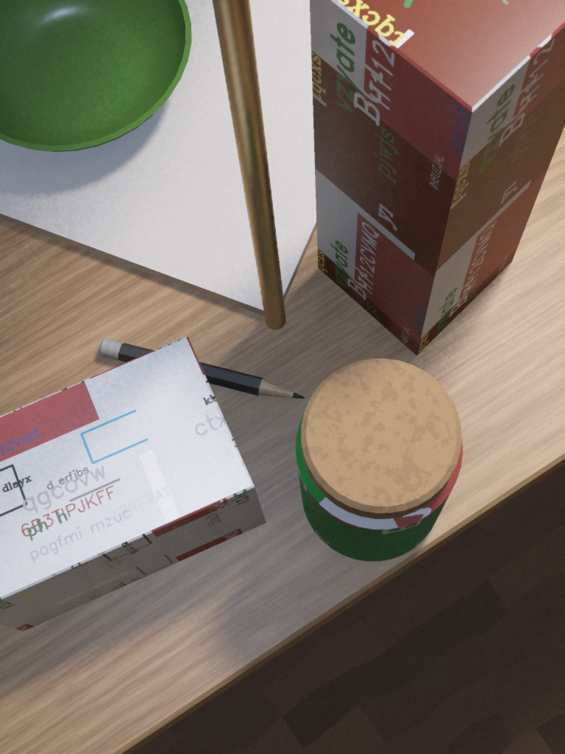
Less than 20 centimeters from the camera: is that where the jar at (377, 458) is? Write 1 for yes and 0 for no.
0
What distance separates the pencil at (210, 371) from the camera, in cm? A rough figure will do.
48 centimeters
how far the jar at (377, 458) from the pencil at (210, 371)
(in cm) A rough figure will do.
14 centimeters
